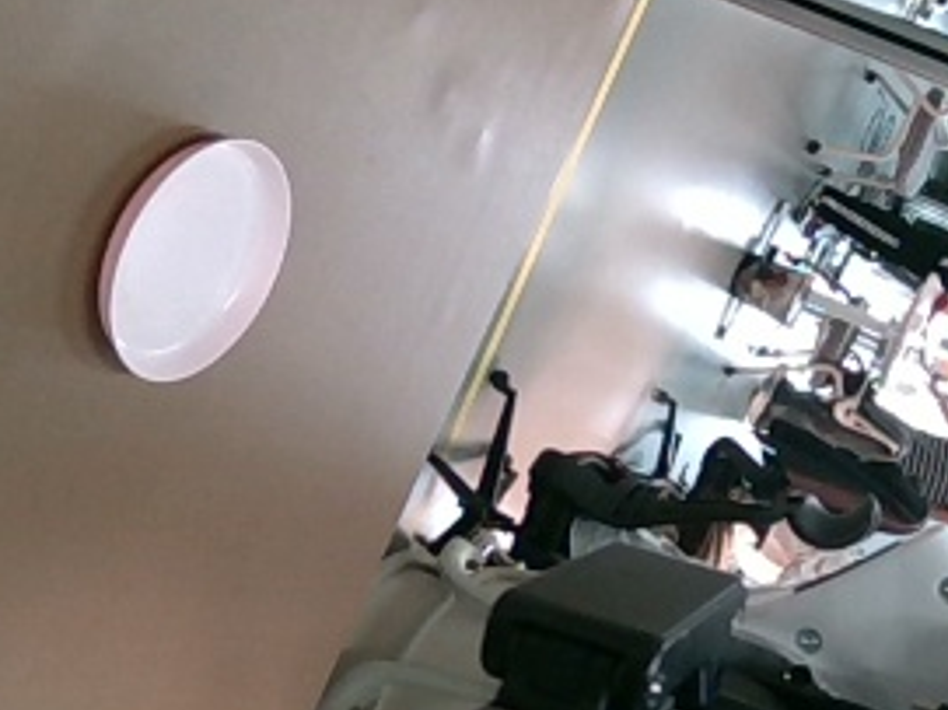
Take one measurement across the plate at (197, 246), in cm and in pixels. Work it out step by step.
Actual size ~ 18.0 cm
Edge pixels: (136, 371), (252, 139)
Apparent size = sqrt((252 - 136)**2 + (371 - 139)**2) = 259 px
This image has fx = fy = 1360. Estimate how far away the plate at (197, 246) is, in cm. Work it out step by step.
Distance = focal length * actual size / apparent size = 1360 * 18.0 / 259 = 94.5 cm
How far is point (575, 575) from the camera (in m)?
0.31
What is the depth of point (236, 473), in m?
1.15
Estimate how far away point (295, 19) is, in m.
0.95
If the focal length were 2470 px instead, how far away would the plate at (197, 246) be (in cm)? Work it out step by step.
Distance = focal length * actual size / apparent size = 2470 * 18.0 / 259 = 171.7 cm
